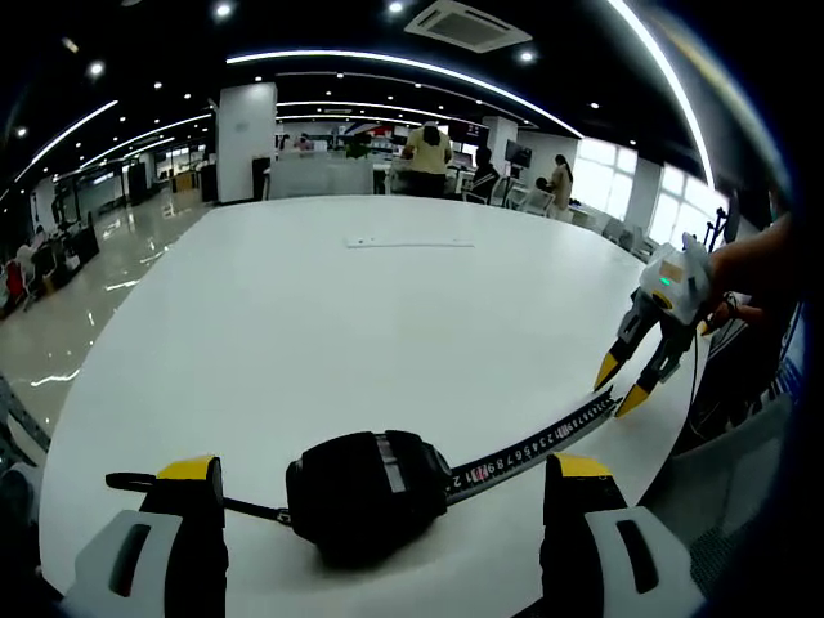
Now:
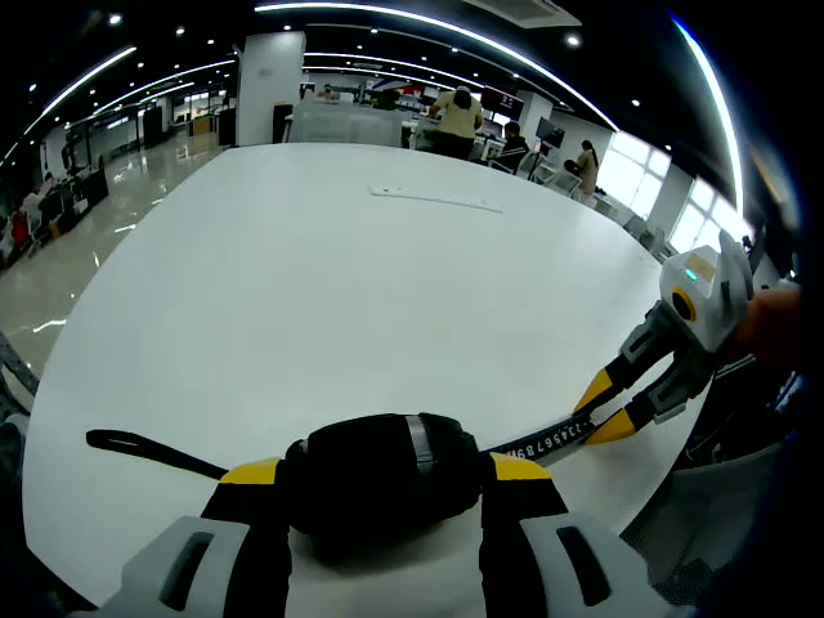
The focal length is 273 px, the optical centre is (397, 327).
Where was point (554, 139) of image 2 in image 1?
[523, 160]
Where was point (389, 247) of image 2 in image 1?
[368, 296]
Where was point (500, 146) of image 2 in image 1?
[472, 175]
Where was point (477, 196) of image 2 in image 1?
[449, 233]
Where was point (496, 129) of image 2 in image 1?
[466, 159]
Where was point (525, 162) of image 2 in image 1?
[498, 189]
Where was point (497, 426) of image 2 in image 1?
[477, 441]
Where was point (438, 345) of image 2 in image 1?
[417, 378]
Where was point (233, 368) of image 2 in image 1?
[241, 414]
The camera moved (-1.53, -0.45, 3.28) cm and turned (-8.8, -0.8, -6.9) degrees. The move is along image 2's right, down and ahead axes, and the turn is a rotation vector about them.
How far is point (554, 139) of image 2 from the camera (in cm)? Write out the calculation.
Same point in image 1: (523, 160)
Lens distortion: too large to triangulate
Depth by eye ≈ 406.8 cm
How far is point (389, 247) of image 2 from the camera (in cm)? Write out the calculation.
Same point in image 1: (368, 296)
Lens distortion: small
Corrected for the turn = (368, 296) rotated by (8.8, 0.8, 6.9) degrees = (378, 249)
Disparity in x = 378 − 389 = -11 px
Pixels from centre = 378 − 397 = -19 px
Depth = (focal length × move right − pixels from centre × move ahead) ÷ disparity = (273 × (-1.53) − (-19) × 3.28) ÷ (-11) = (-417.69 − (-62.32)) ÷ (-11) = -355.37 ÷ (-11) = 32.3 cm
